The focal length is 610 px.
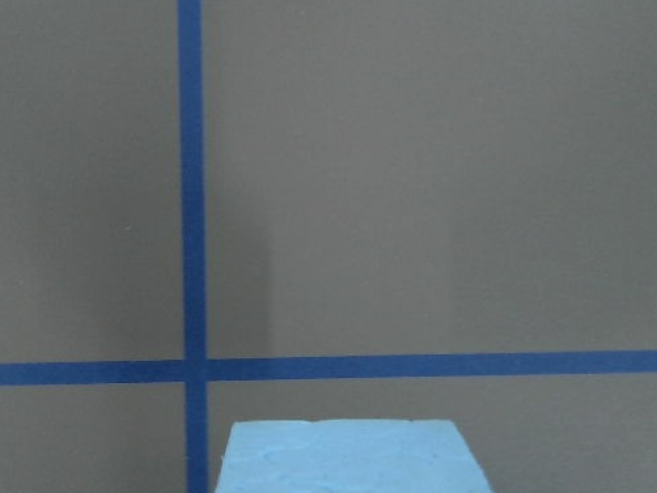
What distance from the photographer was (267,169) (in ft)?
0.90

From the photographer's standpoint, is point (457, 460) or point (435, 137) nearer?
point (457, 460)

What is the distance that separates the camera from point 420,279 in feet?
0.92

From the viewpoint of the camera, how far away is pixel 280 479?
13.2 cm

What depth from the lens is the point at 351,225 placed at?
0.28 meters

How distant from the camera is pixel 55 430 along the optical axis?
0.910 feet

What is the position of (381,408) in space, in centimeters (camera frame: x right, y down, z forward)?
(2.5, 7.5, 28.5)

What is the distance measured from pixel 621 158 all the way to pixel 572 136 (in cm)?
2.5

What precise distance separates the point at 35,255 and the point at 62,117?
0.06 metres

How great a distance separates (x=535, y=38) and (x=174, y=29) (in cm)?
16.3

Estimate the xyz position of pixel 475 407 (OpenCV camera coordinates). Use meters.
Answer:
(0.068, 0.075, 0.286)

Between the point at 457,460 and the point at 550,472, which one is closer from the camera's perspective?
the point at 457,460

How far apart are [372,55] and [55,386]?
0.21m

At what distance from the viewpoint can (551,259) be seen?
284mm

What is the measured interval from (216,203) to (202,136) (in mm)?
31

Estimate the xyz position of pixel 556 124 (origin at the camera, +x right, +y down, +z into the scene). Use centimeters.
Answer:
(10.4, -5.6, 28.0)

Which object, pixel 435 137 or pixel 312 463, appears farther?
pixel 435 137

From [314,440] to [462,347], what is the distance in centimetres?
15.2

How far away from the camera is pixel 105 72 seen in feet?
0.88

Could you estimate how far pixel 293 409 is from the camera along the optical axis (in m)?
0.28

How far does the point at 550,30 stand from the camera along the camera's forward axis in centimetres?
27.8
